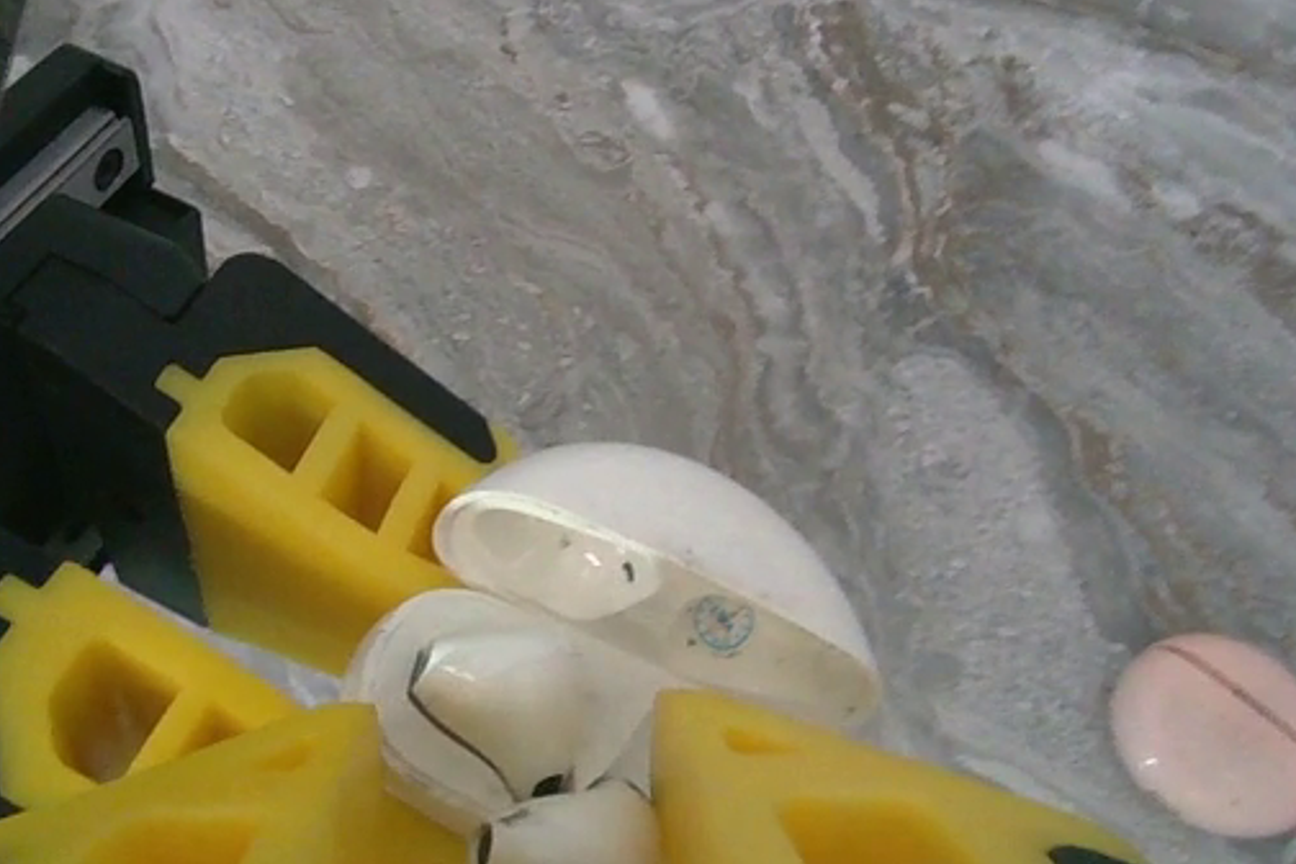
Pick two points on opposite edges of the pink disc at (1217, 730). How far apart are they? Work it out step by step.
Physical size: about 4.9 cm
Edge pixels: (1217, 636), (1217, 831)
Apparent size = 831 - 636 = 195 px
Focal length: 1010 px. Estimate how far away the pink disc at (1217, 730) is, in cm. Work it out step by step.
Distance = focal length * physical size / apparent size = 1010 * 4.9 / 195 = 25.4 cm
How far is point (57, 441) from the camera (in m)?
0.119
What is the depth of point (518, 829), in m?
0.090
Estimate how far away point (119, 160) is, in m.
0.137
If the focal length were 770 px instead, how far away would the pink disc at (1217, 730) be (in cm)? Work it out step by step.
Distance = focal length * physical size / apparent size = 770 * 4.9 / 195 = 19.3 cm
